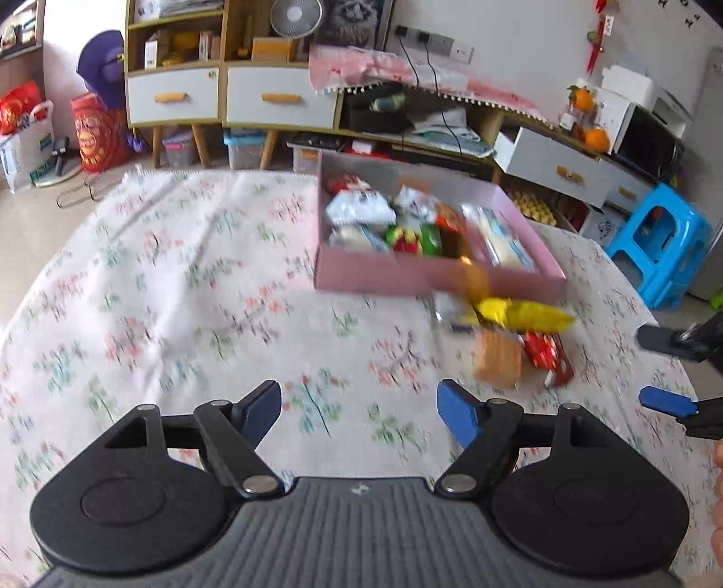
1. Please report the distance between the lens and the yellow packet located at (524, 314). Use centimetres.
Roughly 22.9 centimetres from the viewpoint.
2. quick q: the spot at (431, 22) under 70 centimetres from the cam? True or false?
false
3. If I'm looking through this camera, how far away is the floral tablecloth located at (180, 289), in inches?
The depth is 9.8 inches.
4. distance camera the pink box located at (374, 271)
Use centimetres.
About 26.4 centimetres.
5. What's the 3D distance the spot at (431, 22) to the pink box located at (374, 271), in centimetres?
approx 124.0 centimetres
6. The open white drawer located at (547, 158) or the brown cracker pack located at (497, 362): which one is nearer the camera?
Pretty sure it's the brown cracker pack.
